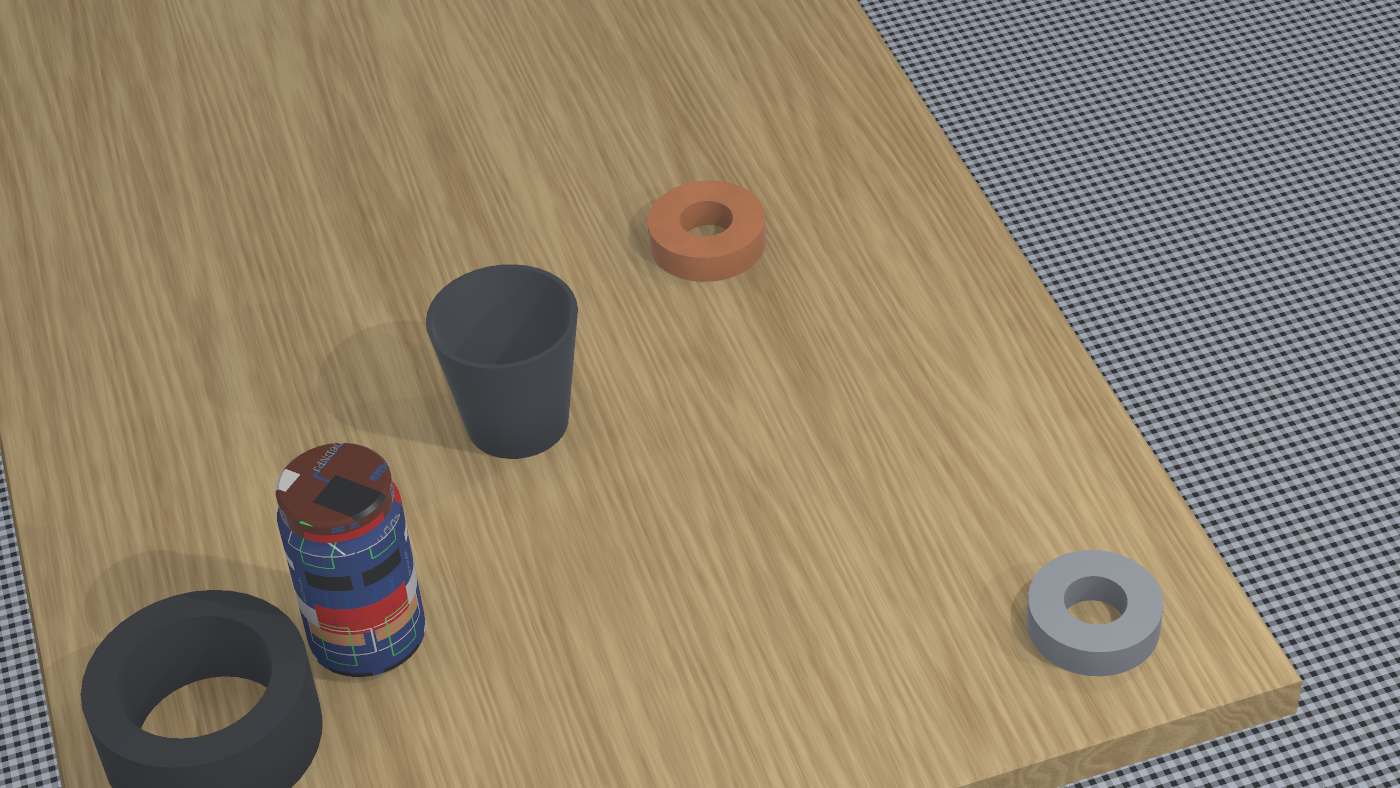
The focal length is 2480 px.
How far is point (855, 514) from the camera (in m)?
1.328
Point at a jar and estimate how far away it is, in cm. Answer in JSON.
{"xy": [350, 559], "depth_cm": 119.7}
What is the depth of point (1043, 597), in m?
1.256
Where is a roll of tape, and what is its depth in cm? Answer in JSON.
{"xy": [187, 656], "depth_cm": 125.6}
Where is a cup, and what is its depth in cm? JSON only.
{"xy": [506, 333], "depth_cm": 138.6}
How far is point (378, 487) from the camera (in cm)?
119.7
